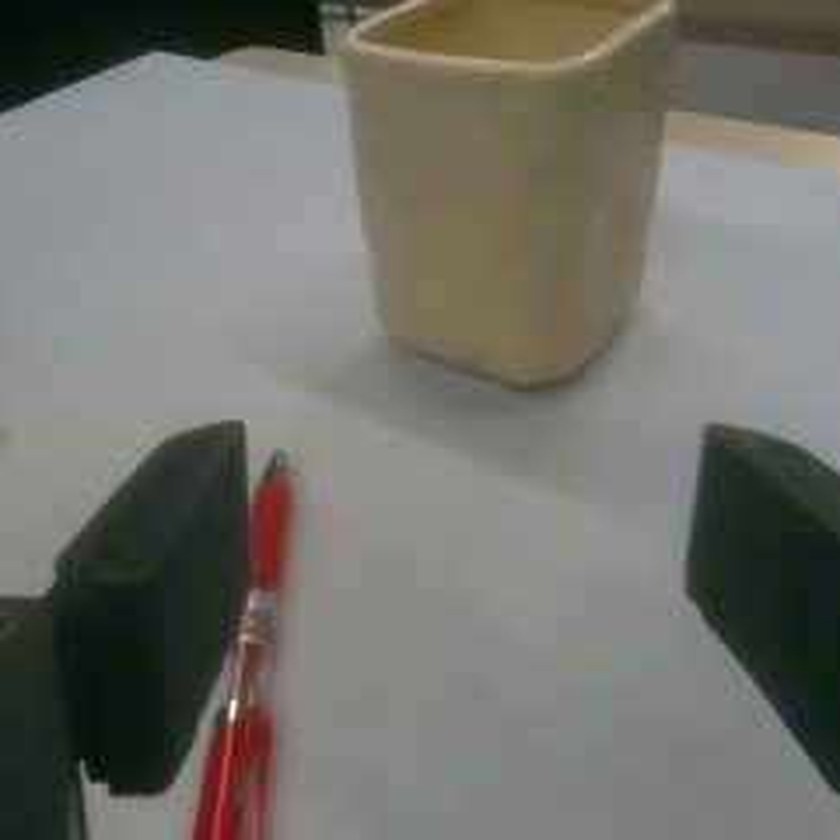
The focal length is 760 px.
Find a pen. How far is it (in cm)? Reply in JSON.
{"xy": [236, 782], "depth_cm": 16.7}
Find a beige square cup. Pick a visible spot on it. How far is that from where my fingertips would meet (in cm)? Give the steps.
Where the fingertips would meet: at (461, 464), depth: about 11.2 cm
Beige square cup: at (509, 92), depth: about 20.7 cm
Ahead = object depth - fingertip depth = 20.7 - 11.2 = 9.5 cm
Right of the fingertips: about 2.1 cm
Down from the fingertips: about -9.6 cm
Distance = sqrt(ahead^2 + right^2 + down^2) = sqrt(9.5^2 + 2.1^2 + (-9.6)^2) = 13.7 cm
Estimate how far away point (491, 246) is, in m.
0.241
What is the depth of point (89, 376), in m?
0.301
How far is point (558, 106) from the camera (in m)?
0.208
